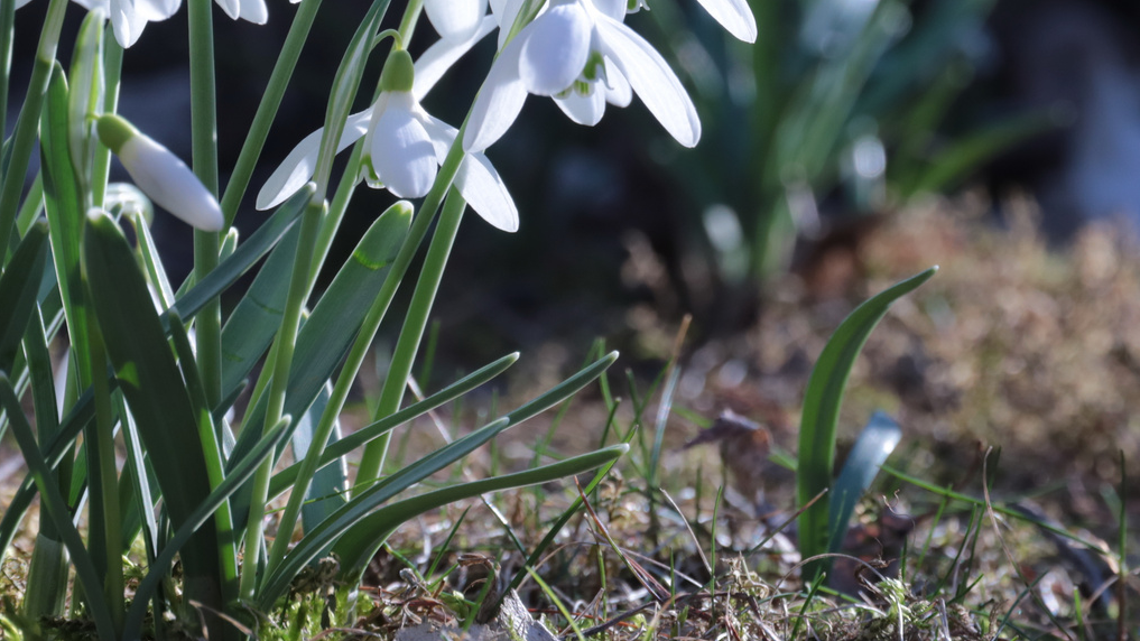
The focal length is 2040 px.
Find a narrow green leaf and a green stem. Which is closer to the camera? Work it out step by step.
Narrow green leaf: pixel (828, 410), depth ≈ 31.8 cm
Green stem: pixel (414, 328), depth ≈ 27.5 cm
Comparison: 27.5 < 31.8
Answer: green stem
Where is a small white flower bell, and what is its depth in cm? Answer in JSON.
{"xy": [399, 151], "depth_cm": 25.2}
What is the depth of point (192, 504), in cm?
26.5
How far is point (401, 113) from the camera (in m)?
0.256
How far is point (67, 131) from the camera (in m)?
0.256
